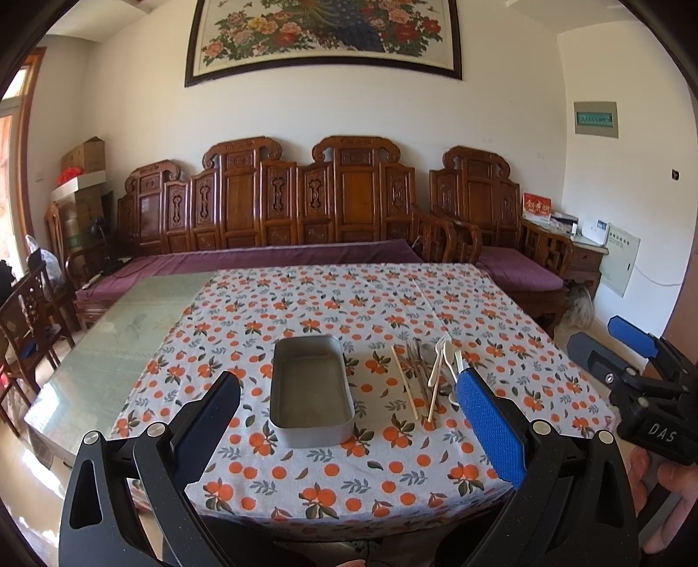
### Does the spot at pixel [399, 393] or the spot at pixel [316, 441] sit farther from the camera?
spot at pixel [399, 393]

### Depth-wise, which is further back, the spot at pixel [343, 373] or the spot at pixel [444, 172]?
spot at pixel [444, 172]

### Estimate the distance from the camera to the spot at pixel [460, 104]. (Unit: m) Just the number.
1.312

### what depth is the spot at pixel [204, 172] at
(Unit: m) Just the number.
1.388

### how far away is the spot at pixel [376, 445] from the camera in this shot
(Unit: m) Just the number.
0.356

### I want to know how far the spot at pixel [316, 441] is from the spot at pixel [444, 172]. (Unit: m) Just the number.
1.641

